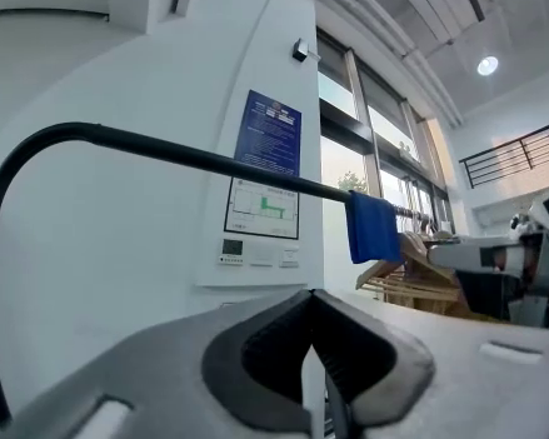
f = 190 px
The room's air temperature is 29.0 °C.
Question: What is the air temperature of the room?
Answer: The room's air temperature is 29.0 °C.

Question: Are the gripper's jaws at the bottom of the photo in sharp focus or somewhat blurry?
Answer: They are somewhat blurry.

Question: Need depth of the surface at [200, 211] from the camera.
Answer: 63.7 centimetres from the camera.

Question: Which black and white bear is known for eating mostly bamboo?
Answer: The giant panda eats mostly bamboo.

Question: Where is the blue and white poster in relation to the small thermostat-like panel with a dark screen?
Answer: The poster is above the panel on the wall.

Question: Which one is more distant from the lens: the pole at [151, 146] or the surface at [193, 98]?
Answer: I'd go with the surface at [193, 98].

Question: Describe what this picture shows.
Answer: A wide-angle view past a dark gripper shows a white room with a blue cloth hanging on a black bar, a wall with posters, tall windows and some robotic equipment on the right.

